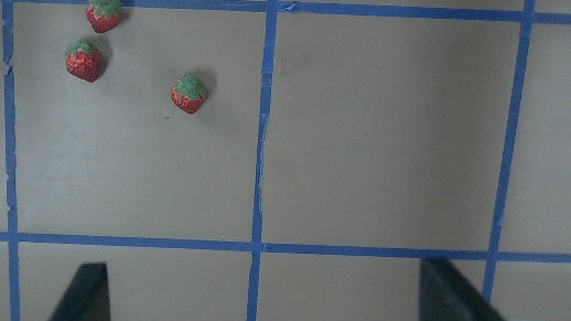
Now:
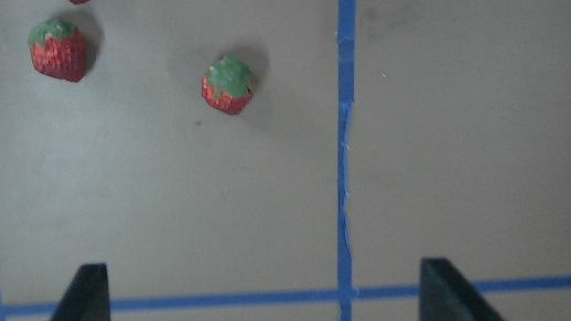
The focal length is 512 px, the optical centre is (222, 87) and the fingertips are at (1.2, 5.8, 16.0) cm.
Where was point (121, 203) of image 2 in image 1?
[110, 167]
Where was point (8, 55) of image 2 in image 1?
[49, 60]
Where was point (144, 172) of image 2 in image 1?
[128, 147]
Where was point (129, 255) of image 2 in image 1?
[111, 204]
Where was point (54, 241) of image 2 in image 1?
[61, 189]
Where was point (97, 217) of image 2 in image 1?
[93, 176]
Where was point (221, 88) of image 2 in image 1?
[182, 93]
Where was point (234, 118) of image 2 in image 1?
[191, 116]
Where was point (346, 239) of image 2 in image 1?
[259, 207]
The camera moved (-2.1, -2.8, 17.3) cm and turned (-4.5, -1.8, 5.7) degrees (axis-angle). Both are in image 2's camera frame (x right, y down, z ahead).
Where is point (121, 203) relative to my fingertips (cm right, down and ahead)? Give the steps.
Same point in image 1: (110, 167)
Lens distortion: small
Without the rotation = (110, 167) rotated by (4.5, 1.8, -5.7) degrees = (134, 136)
Disparity in y = 136 − 203 = -67 px
Pixels from centre = 136 − 87 = 49 px
Depth = (focal length × move down − pixels from centre × move ahead) ÷ disparity = (512 × (-2.8) − 49 × 17.3) ÷ (-67) = (-1433.6 − 847.7) ÷ (-67) = -2281.3 ÷ (-67) = 34.0 cm
Right of the camera = (x − centre x) × depth ÷ focal length = (121 − 222) × 34.0 ÷ 512 = -6.7 cm
Down from the camera = (y − centre y) × depth ÷ focal length = (203 − 87) × 34.0 ÷ 512 = 7.7 cm
Offset = (right, down, depth) − fingertips = (-6.7, 7.7, 34.0) − (1.2, 5.8, 16.0) = (-7.9, 1.9, 18.0) cm
Between the fingers? no
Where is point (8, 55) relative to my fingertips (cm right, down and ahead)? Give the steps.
Same point in image 1: (49, 60)
Lens distortion: small
Without the rotation = (49, 60) rotated by (4.5, 1.8, -5.7) degrees = (62, 36)
Disparity in x = 62 − 8 = 54 px
Pixels from centre = 62 − 222 = -160 px
Depth = (focal length × move right − pixels from centre × move ahead) ÷ disparity = (512 × (-2.1) − (-160) × 17.3) ÷ 54 = (-1075.2 − (-2768)) ÷ 54 = 1692.8 ÷ 54 = 31.3 cm
Right of the camera = (x − centre x) × depth ÷ focal length = (8 − 222) × 31.3 ÷ 512 = -13.1 cm
Down from the camera = (y − centre y) × depth ÷ focal length = (55 − 87) × 31.3 ÷ 512 = -2.0 cm
Offset = (right, down, depth) − fingertips = (-13.1, -2.0, 31.3) − (1.2, 5.8, 16.0) = (-14.3, -7.8, 15.3) cm
Between the fingers? no
